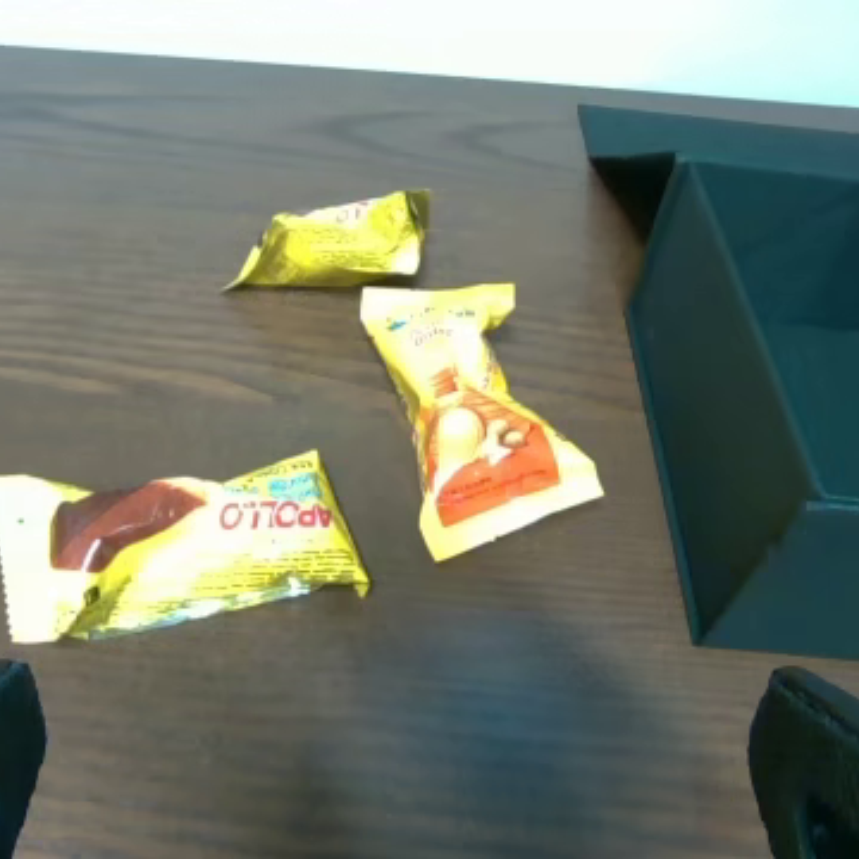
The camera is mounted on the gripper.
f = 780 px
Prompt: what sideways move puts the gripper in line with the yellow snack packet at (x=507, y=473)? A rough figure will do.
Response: Right 0.04 m

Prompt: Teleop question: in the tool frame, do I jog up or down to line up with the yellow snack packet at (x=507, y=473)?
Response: Down

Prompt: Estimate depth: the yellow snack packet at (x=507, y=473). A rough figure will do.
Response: 0.27 m

